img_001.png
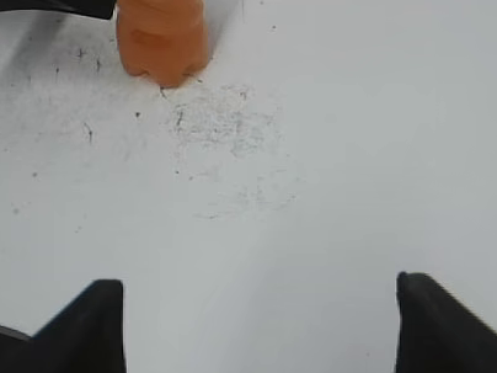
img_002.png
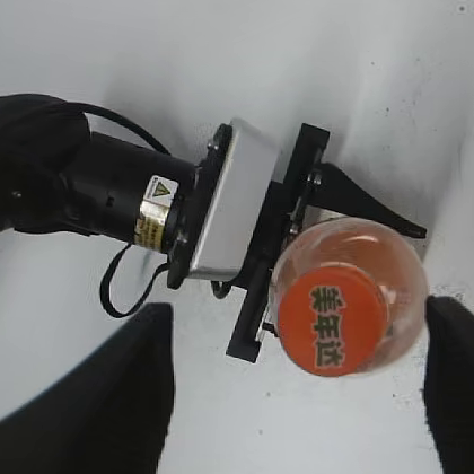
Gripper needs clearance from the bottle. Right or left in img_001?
Right.

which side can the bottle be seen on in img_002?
Right.

